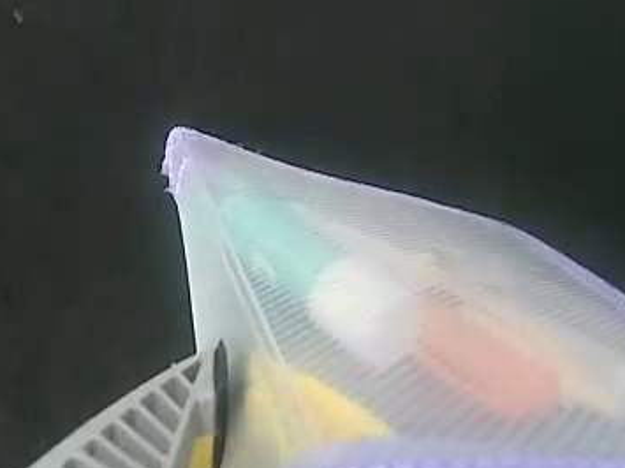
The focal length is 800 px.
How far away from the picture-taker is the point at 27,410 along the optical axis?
0.285 meters

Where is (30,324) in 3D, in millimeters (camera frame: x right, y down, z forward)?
(-100, 32, 286)

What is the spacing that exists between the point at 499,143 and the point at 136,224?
0.143 metres

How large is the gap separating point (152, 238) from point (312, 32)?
0.099 metres

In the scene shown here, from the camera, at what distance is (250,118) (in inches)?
11.84

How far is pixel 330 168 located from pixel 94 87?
91mm

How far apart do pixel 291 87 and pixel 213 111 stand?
3.1 centimetres

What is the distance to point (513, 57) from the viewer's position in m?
0.317

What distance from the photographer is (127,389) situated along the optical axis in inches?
11.44

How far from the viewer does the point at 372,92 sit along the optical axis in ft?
1.011

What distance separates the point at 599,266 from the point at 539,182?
4.2 cm

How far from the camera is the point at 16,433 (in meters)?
0.284

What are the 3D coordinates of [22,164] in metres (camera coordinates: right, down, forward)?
(-0.104, -0.025, 0.287)

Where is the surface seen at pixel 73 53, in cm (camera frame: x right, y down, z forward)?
(-8.7, -6.5, 29.1)

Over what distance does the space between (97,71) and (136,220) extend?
0.056 m

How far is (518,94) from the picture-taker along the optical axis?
1.041 ft

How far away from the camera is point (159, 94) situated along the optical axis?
29.6 centimetres

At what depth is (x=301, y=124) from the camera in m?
0.304
